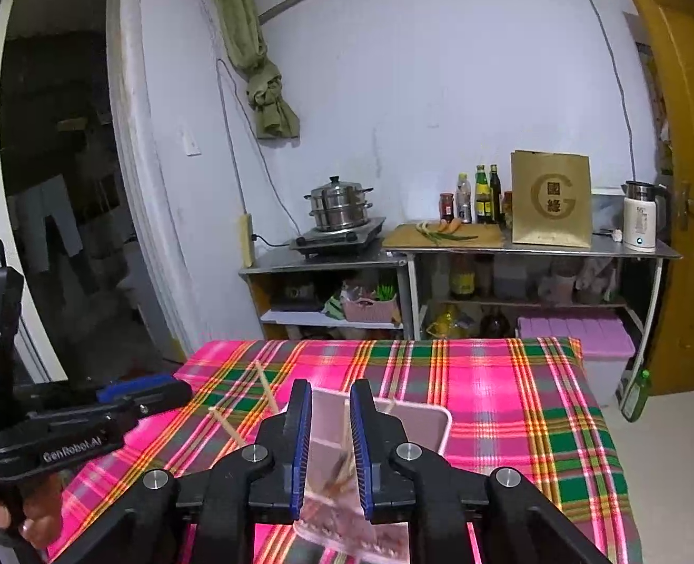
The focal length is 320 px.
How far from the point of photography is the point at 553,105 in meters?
1.06

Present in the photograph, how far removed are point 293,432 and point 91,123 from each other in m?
3.05

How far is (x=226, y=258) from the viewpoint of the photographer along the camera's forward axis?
4.236ft

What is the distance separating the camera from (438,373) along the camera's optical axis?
492 millimetres

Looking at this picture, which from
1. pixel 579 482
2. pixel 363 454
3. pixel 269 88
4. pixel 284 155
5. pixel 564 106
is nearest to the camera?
pixel 363 454

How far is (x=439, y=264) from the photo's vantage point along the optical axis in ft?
4.55

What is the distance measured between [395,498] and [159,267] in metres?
1.29

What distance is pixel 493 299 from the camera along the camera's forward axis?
1.34 metres

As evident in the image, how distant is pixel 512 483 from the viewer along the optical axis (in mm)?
60

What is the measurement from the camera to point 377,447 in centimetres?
7.9

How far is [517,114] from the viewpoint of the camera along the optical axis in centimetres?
115.0

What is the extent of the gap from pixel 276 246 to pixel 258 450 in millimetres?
1540

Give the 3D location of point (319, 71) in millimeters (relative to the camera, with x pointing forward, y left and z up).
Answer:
(1372, 117, 1060)

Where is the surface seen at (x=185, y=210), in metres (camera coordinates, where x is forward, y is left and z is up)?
(1.101, 0.607, 0.280)

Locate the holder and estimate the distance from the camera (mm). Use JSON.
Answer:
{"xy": [428, 424], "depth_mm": 249}

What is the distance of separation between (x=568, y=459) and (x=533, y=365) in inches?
7.89

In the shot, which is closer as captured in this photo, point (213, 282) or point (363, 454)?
point (363, 454)

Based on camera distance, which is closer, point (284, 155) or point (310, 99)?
point (310, 99)
